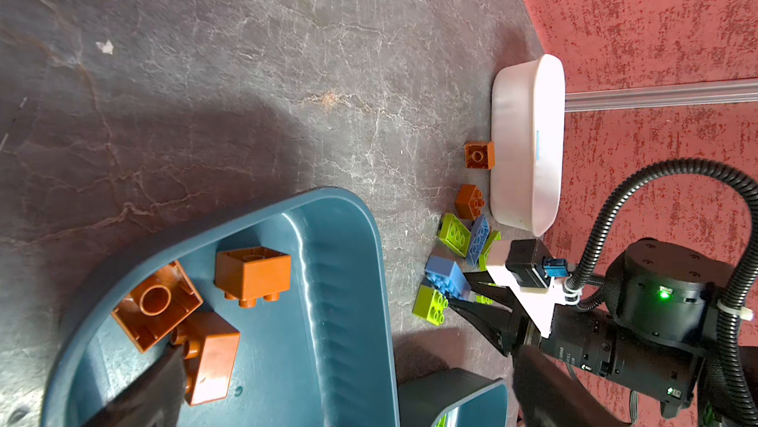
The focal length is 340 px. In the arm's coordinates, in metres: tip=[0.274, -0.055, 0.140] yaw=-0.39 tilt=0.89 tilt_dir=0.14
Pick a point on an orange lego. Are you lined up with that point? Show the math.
Orange lego: pixel (165, 298)
Spot straight below the gripper: (190, 276)
Offset right in the image ~ -0.010 m
Offset up in the image ~ -0.008 m
Image right, in the arm's axes = (cos(yaw), sin(yaw)) = (cos(-0.39), sin(-0.39)) = (0.925, -0.380)
Image up, in the arm's axes = (-sin(yaw), cos(yaw)) = (0.380, 0.925)
Move = offset right * image right + offset up * image up = -0.010 * (0.925, -0.380) + (-0.008) * (0.380, 0.925) = (-0.012, -0.004) m
Target = tip + move = (0.274, -0.055) + (-0.012, -0.004) = (0.262, -0.059) m
Length of the move = sqrt((-0.012)**2 + (-0.004)**2) = 0.013 m
Lined up (within 0.02 m)? 0.013 < 0.02, so yes
